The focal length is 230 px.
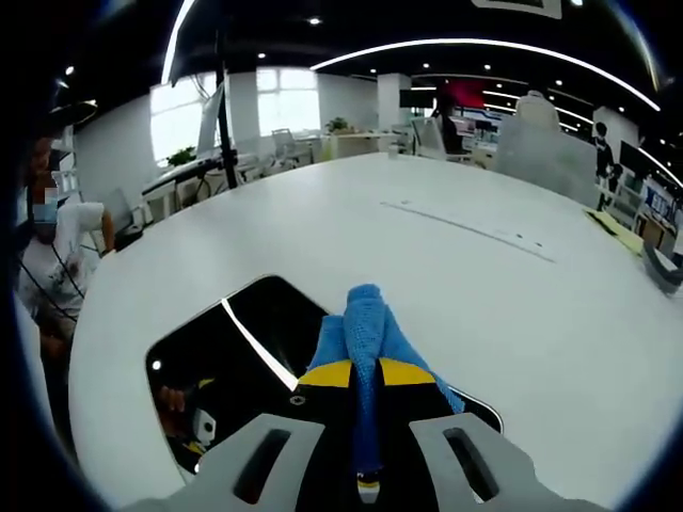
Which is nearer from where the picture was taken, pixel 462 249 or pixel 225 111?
pixel 462 249

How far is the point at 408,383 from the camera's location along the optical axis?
0.078 m

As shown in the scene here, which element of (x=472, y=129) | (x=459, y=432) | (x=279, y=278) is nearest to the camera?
(x=459, y=432)

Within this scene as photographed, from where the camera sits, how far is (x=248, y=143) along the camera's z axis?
3907mm

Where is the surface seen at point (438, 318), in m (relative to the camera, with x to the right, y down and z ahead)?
(0.064, 0.044, 0.162)

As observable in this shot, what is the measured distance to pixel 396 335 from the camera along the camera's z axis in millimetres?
126

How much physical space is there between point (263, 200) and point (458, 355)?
45.2 cm

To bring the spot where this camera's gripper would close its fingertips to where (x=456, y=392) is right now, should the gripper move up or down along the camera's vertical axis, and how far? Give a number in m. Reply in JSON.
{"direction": "down", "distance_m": 0.021}

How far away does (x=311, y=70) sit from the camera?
13.159ft

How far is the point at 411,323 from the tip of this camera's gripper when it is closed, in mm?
46

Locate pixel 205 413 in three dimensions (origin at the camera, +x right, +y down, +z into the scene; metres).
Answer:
(-0.092, 0.093, 0.092)

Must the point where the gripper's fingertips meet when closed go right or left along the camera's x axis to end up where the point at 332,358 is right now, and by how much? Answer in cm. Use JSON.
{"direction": "left", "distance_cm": 2.4}

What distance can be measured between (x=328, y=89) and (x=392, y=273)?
6.226 m

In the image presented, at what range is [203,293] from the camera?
0.193 metres

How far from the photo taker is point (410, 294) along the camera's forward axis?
18.6cm

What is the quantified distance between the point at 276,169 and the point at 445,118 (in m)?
3.434

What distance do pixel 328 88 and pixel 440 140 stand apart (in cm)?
469.0

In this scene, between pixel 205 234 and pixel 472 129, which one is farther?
pixel 472 129

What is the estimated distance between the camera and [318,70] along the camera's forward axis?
4172 mm

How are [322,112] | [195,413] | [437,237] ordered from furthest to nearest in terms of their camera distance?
[322,112]
[437,237]
[195,413]

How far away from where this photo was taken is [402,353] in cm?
11.6

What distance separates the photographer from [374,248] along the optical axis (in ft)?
0.829

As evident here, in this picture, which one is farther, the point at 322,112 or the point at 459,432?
the point at 322,112

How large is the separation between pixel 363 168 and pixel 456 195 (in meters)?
0.338

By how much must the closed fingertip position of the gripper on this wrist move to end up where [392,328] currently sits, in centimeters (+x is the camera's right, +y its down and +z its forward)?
(1.1, -1.6, 0.2)

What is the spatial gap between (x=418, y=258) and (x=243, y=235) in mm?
243

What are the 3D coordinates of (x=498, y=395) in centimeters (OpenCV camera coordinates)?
(9.0, 8.3, 10.1)
